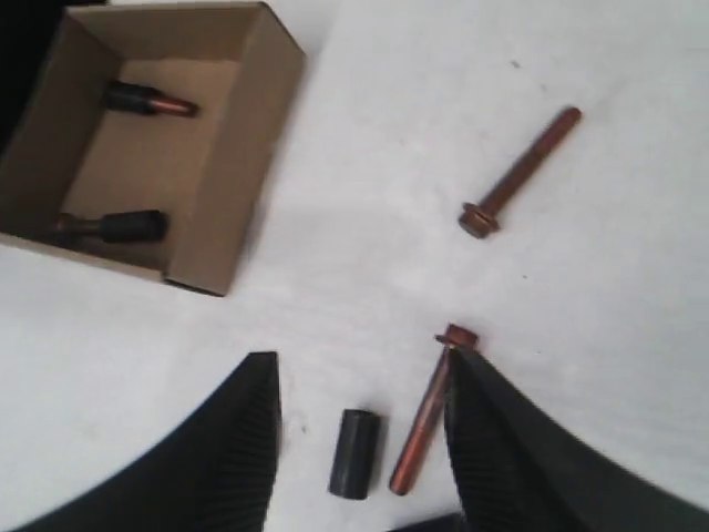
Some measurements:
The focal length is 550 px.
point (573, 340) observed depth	23.6 centimeters
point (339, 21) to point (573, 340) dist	23.6 centimeters
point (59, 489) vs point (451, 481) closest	Point (451, 481)
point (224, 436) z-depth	8.2 centimeters
